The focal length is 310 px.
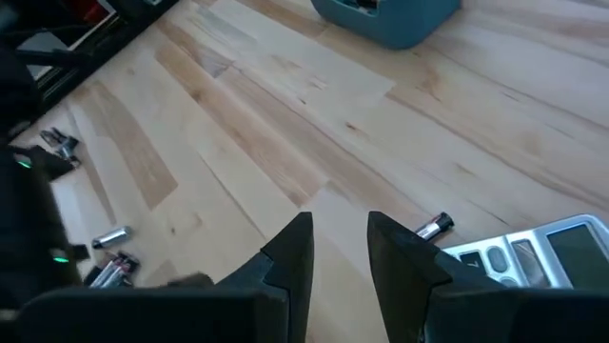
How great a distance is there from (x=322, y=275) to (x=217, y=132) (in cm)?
23.6

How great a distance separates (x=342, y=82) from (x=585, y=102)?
23.2 centimetres

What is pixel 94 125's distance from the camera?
0.516 metres

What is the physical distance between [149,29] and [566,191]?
71.3 centimetres

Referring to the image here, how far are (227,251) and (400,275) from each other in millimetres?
269

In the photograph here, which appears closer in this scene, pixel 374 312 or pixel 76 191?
pixel 374 312

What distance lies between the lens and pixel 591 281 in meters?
0.184

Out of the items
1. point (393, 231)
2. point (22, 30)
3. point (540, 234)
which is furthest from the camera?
point (22, 30)

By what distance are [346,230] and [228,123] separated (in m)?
0.220

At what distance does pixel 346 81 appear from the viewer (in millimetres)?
370

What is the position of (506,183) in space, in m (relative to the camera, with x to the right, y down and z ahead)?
(0.166, 0.008, 0.256)

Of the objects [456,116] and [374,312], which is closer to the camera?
[374,312]

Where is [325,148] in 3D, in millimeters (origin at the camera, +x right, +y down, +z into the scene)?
(19, -28, 335)

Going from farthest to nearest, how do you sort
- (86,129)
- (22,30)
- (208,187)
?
(22,30), (86,129), (208,187)

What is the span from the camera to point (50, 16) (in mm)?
819

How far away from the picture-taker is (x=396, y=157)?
0.988 feet

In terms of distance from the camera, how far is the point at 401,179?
0.289 m

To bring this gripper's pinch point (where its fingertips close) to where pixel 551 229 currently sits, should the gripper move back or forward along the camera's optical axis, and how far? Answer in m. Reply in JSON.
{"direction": "forward", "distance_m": 0.095}

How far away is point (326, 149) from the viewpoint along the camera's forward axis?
13.16 inches

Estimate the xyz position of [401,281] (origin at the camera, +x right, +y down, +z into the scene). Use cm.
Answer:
(2.2, 2.6, 7.4)

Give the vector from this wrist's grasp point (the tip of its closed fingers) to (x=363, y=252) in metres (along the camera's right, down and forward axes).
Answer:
(0.037, 0.050, 0.160)

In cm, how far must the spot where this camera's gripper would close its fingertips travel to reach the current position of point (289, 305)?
5.1

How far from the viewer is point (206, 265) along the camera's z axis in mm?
316

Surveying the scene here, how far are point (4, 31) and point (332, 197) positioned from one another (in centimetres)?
98.1

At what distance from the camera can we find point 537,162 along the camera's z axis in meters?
0.255

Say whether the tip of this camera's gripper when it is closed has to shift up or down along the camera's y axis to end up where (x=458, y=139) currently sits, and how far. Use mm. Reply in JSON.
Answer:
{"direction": "up", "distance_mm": 50}
